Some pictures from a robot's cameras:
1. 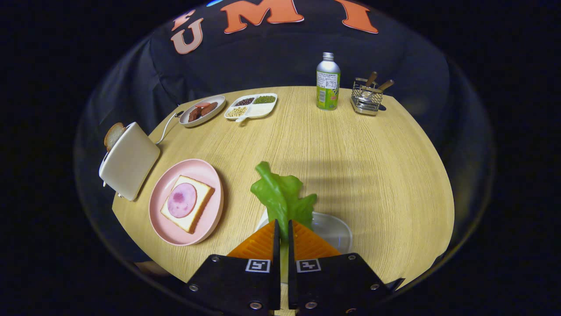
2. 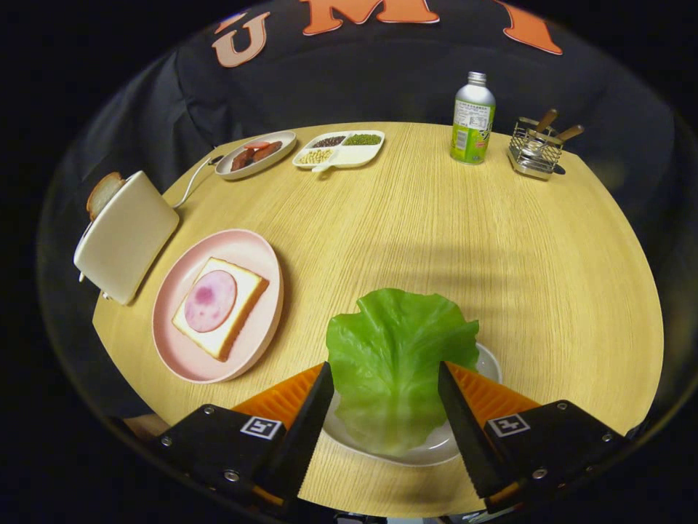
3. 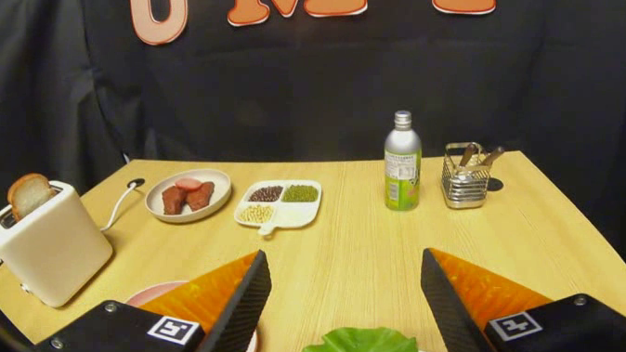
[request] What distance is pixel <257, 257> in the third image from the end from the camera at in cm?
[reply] 7.6
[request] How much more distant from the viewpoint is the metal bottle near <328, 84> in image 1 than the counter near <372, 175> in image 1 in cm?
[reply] 6.3
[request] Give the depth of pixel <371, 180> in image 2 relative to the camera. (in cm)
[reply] 33.5
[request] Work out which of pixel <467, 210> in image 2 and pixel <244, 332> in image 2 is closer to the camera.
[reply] pixel <244, 332> in image 2
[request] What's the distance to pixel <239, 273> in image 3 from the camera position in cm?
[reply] 12.8
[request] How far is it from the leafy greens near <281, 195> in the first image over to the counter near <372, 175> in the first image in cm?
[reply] 17.9
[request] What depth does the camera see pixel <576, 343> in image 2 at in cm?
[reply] 14.0
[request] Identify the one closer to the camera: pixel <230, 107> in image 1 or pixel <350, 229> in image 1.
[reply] pixel <350, 229> in image 1
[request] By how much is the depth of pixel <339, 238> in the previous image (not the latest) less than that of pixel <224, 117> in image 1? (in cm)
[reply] 13.4
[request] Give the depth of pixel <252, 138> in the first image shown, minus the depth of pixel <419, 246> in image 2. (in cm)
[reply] 7.9
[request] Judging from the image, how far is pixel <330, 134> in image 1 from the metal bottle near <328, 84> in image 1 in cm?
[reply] 15.0
